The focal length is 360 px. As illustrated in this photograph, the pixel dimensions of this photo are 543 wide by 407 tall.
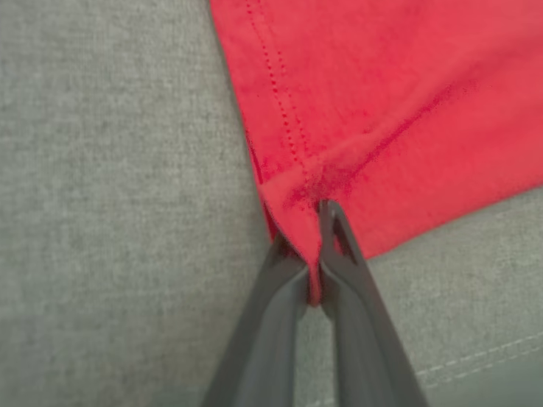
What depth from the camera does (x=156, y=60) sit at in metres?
0.105

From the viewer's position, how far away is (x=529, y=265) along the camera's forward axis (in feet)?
0.415

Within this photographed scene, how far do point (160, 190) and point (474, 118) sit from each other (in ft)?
0.385

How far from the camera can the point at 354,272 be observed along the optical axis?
0.080m

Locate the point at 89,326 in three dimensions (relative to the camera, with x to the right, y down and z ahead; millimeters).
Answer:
(-43, 29, 89)

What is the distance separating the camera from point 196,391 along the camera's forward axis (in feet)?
0.307

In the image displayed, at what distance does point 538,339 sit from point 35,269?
0.161 metres

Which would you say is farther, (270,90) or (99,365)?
(270,90)

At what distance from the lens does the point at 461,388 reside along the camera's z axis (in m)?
0.113

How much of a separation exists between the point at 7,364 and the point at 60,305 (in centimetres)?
1.6

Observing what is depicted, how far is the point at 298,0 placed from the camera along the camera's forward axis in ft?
0.412

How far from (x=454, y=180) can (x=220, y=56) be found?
0.298 ft

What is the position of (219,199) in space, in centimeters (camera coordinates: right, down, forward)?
(-1.4, -0.1, 10.1)

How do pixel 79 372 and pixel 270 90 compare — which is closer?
pixel 79 372

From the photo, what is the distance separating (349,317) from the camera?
7.0 centimetres

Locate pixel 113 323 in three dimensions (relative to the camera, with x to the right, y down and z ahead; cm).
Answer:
(-3.8, 2.9, 9.0)

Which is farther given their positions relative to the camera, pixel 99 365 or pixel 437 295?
pixel 437 295

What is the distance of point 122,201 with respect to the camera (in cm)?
9.5

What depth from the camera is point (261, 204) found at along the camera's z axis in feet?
0.337

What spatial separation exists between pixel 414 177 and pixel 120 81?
97 millimetres
